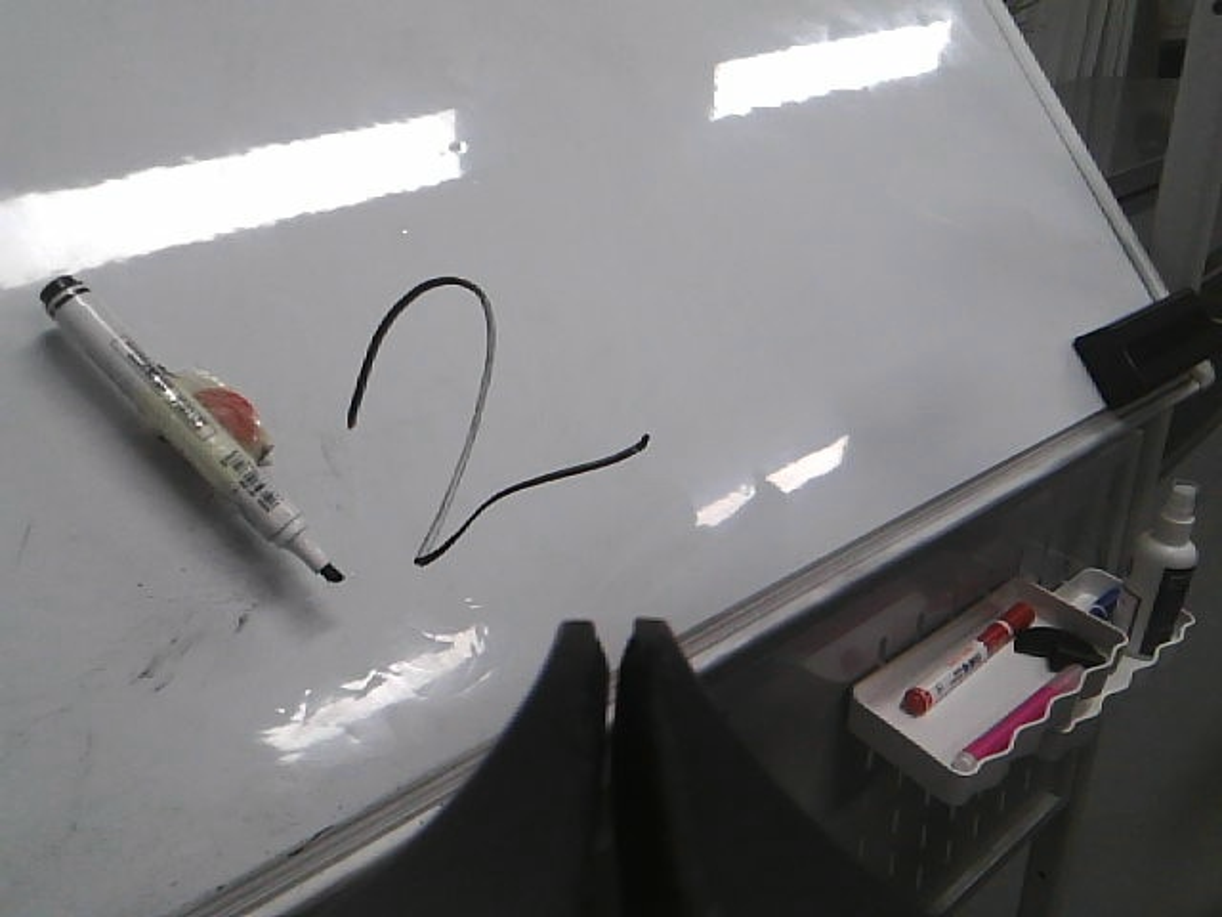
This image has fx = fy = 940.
Tell me how far into the scene the marker at pixel (149, 386) sits, measured from the camera. Report lengths in centimeters.
31.7
To grasp the marker at pixel (149, 386), what opening width is needed? Report lengths in centimeters.
1.6
How long would the marker at pixel (149, 386) be if I held it up to a ruler? Report lengths in centimeters.
13.6
